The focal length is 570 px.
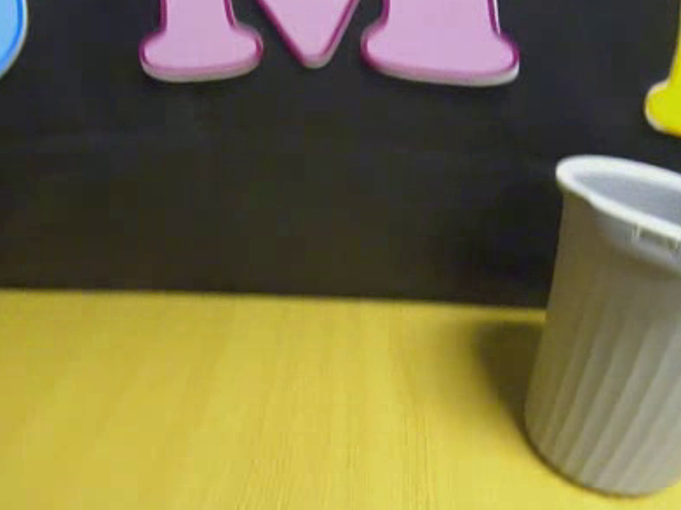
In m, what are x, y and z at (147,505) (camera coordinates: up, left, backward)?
(-0.210, 0.135, -0.354)

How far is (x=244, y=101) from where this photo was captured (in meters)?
0.536

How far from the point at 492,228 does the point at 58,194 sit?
1.621 ft

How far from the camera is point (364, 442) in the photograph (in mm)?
443

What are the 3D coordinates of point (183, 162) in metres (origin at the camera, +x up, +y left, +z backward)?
(0.114, 0.160, -0.570)

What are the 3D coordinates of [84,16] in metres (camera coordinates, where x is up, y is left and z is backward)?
(0.282, 0.227, -0.469)

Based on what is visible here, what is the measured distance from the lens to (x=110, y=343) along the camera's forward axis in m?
0.574

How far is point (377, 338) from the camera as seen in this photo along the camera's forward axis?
61.1cm

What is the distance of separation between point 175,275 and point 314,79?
1.034ft

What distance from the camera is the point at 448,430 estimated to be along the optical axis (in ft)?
1.525

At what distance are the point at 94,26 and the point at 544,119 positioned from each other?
45.3 centimetres

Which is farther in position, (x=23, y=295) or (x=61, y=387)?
(x=23, y=295)

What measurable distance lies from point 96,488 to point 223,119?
413mm

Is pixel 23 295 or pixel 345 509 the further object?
pixel 23 295

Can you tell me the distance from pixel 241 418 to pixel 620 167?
0.428 meters

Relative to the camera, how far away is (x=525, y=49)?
49.3cm

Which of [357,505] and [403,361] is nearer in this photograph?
[357,505]

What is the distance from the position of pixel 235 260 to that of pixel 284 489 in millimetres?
334

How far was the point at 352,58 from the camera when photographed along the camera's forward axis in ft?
1.670

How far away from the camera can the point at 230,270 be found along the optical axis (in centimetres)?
65.0

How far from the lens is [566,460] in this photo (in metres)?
0.397
